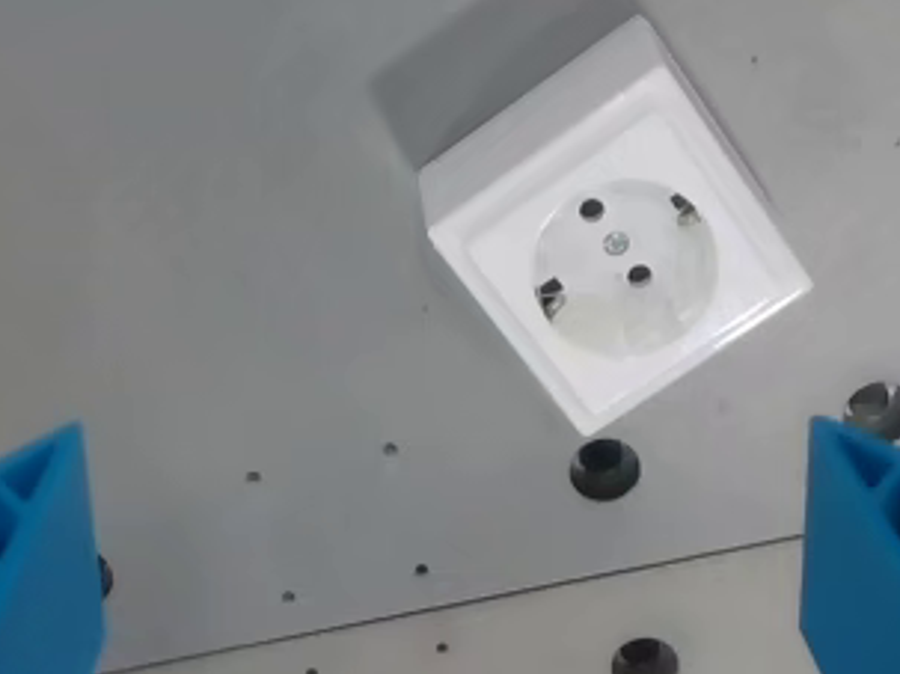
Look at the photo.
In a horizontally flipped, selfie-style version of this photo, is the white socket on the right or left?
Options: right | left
left
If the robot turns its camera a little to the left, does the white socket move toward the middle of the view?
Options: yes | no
no
